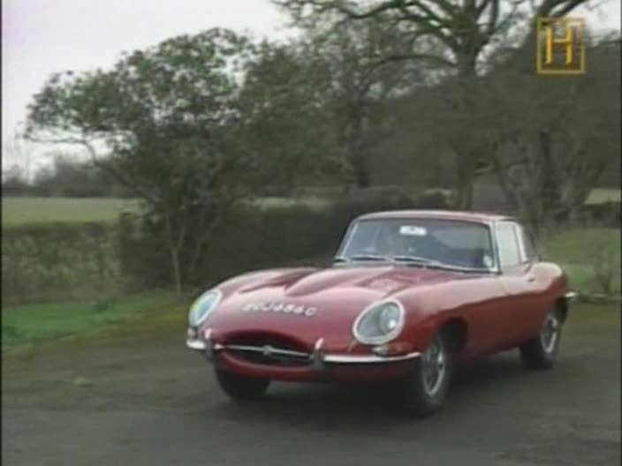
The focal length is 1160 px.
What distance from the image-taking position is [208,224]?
16031 mm

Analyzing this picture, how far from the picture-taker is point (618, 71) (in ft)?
40.0

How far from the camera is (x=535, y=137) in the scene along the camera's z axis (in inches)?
648

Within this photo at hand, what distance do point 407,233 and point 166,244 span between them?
25.3 ft

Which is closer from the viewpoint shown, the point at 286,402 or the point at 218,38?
the point at 286,402

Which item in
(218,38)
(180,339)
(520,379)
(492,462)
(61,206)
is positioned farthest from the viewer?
(218,38)

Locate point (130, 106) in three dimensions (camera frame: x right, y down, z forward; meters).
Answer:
(-2.28, -1.60, 14.59)

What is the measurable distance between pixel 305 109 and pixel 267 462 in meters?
10.1

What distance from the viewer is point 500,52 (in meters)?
12.1

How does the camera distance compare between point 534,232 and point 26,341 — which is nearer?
point 26,341

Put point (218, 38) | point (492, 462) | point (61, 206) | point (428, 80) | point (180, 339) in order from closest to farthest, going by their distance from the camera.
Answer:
point (492, 462) < point (61, 206) < point (180, 339) < point (218, 38) < point (428, 80)

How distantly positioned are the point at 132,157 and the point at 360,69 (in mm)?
3351

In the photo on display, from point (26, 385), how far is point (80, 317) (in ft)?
14.2

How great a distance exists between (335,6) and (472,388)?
2946mm

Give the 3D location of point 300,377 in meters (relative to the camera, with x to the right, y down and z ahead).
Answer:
(-0.06, 0.86, 6.92)

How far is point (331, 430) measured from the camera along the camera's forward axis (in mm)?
6762

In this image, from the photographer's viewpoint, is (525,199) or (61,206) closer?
(61,206)

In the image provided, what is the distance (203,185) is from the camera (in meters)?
15.4

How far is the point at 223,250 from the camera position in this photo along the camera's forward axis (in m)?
16.1

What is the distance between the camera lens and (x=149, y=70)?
47.5ft

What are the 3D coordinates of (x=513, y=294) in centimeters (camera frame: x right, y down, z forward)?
(151, 46, 863)

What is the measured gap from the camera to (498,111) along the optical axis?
620 inches

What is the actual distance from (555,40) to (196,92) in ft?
30.7
